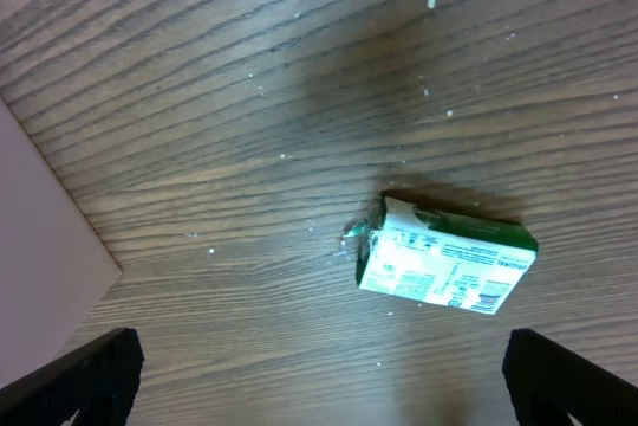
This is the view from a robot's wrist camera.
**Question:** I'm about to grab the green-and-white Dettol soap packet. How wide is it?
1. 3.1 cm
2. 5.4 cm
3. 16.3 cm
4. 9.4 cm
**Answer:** 2

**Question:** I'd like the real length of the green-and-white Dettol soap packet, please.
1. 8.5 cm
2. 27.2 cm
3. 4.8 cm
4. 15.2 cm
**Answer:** 1

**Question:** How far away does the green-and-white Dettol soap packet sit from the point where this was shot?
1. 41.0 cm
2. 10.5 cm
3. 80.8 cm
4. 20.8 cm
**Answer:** 4

